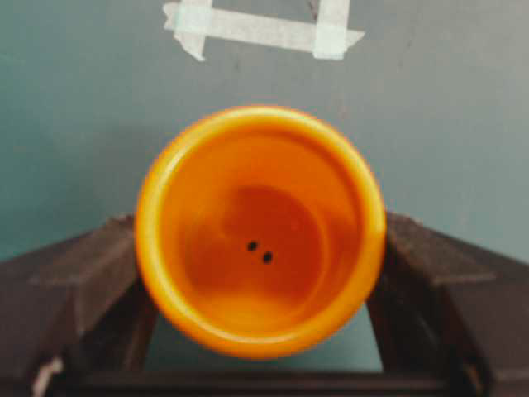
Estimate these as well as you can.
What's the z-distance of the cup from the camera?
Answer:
around 6.4 inches
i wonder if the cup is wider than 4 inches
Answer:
no
